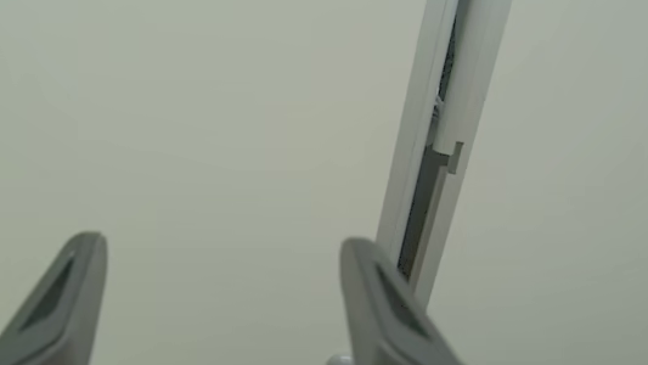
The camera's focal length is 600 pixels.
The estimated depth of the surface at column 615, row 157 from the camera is 25.7 in.
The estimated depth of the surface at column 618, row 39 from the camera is 24.3 in.
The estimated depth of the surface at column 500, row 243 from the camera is 26.3 in.
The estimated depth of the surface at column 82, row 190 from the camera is 23.3 in.
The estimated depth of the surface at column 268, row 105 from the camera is 23.4 in.
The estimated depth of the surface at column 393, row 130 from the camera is 24.4 in.
